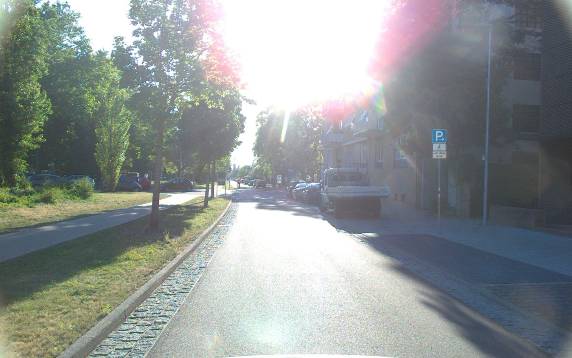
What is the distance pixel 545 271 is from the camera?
837 cm

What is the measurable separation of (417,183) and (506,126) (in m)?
6.10

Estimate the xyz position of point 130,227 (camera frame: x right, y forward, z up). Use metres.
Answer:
(-4.52, 13.59, -1.38)

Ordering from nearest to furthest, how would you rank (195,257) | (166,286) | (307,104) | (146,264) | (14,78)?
(166,286) < (146,264) < (195,257) < (14,78) < (307,104)

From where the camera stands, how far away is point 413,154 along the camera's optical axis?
1071 inches

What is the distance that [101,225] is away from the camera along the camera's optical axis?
44.9ft

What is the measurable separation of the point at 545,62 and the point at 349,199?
10058 mm

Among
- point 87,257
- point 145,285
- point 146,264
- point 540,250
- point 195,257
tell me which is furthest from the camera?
point 540,250

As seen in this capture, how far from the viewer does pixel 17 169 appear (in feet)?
105

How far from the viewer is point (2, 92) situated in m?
30.5

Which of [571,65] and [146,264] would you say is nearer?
[146,264]

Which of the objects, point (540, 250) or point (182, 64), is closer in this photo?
point (540, 250)

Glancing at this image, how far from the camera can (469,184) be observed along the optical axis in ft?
71.1

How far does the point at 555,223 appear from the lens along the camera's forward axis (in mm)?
17693

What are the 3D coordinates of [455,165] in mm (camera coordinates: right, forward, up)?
(7481, 21890, 469)

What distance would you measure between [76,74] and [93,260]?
5047 cm

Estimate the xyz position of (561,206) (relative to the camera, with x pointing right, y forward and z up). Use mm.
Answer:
(10493, 18639, -1130)

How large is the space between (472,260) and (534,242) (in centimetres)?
401

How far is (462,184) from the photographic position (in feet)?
71.1

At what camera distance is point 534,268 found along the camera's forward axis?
882 centimetres

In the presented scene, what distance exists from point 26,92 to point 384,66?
24848 mm

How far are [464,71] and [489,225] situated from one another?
5.66 meters

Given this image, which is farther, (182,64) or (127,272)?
(182,64)
